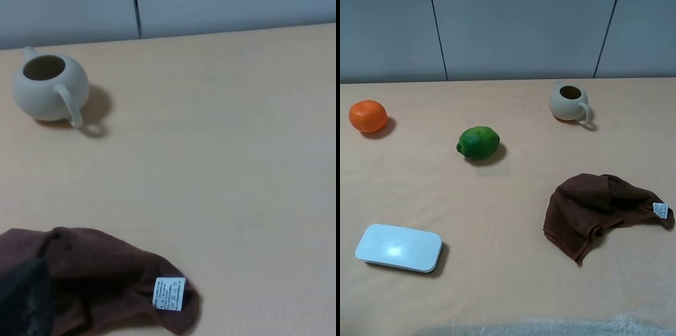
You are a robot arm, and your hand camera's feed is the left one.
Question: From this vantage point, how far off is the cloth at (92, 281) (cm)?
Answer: 37.1

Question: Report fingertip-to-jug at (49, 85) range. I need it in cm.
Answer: 43.5

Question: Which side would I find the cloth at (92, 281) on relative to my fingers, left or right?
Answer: left

